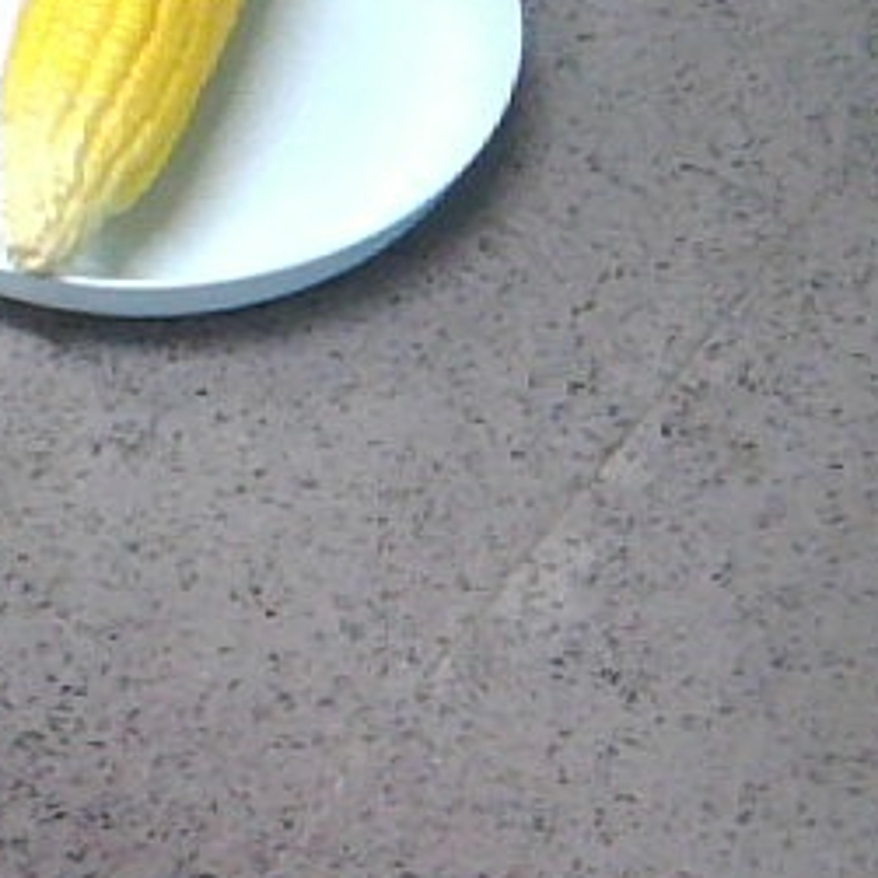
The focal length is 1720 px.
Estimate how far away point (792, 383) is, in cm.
39.0
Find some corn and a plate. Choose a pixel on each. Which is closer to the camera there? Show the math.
Corn: at (127, 22), depth ≈ 37.7 cm
Plate: at (386, 75), depth ≈ 43.2 cm
Compare the depths: 37.7 < 43.2
Closer to the camera: corn
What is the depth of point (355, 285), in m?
0.401
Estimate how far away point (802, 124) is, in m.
0.435
